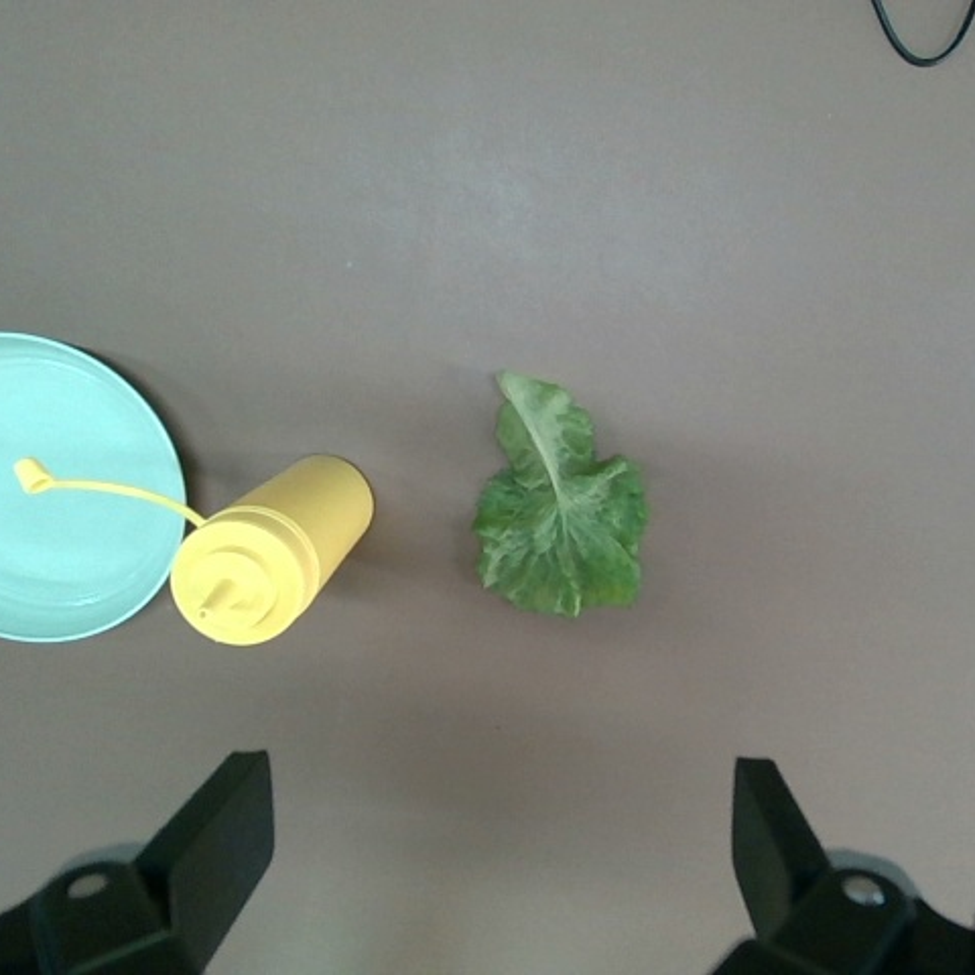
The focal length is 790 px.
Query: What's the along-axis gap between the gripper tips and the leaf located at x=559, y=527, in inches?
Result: 13.9
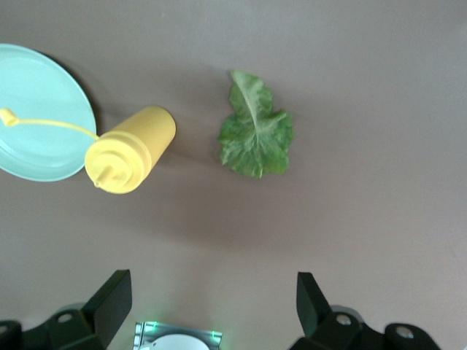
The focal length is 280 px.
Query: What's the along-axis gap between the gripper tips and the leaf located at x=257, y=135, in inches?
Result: 10.7
